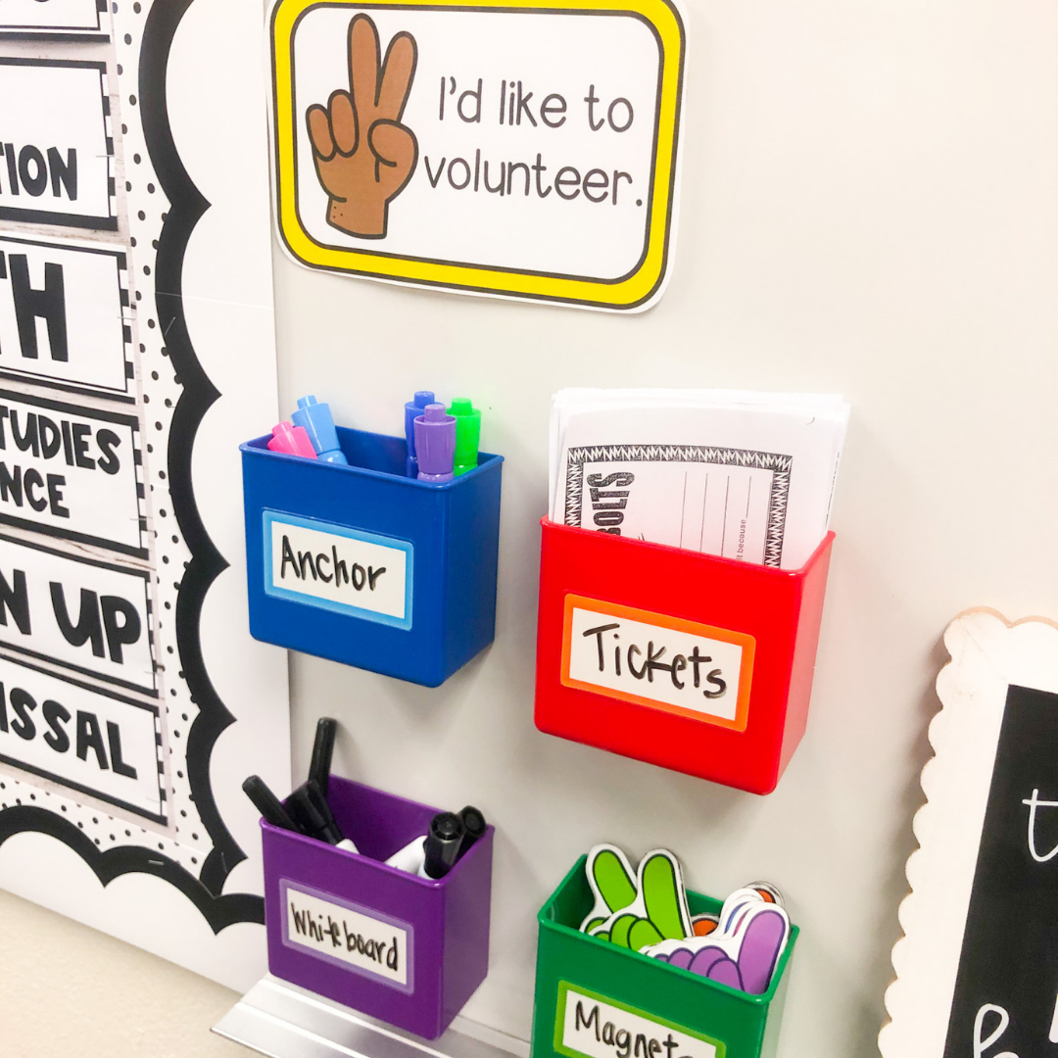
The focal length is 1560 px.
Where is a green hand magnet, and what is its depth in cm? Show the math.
Location: (650, 906)
Edges: (623, 947), (678, 860)
Size in pixels = √((678 - 623)² + (947 - 860)²) = 103 px
True size ≈ 4.3 cm
Depth = focal length × true size / size in pixels = 1560 × 4.3 / 103 = 65.1 cm
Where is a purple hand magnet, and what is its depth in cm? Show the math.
Location: (761, 950)
Edges: (750, 993), (771, 909)
Size in pixels = √((771 - 750)² + (993 - 909)²) = 87 px
True size ≈ 3.5 cm
Depth = focal length × true size / size in pixels = 1560 × 3.5 / 87 = 62.8 cm
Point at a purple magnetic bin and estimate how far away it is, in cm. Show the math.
Location: (377, 913)
Edges: (263, 820), (470, 995)
Size in pixels = √((470 - 263)² + (995 - 820)²) = 271 px
True size ≈ 11.8 cm
Depth = focal length × true size / size in pixels = 1560 × 11.8 / 271 = 67.9 cm
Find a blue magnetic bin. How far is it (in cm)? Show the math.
Location: (372, 556)
Edges: (243, 504), (495, 609)
Size in pixels = √((495 - 243)² + (609 - 504)²) = 273 px
True size ≈ 11.0 cm
Depth = focal length × true size / size in pixels = 1560 × 11.0 / 273 = 62.9 cm
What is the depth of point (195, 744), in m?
0.765
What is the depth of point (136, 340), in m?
0.706
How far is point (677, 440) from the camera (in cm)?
57.0
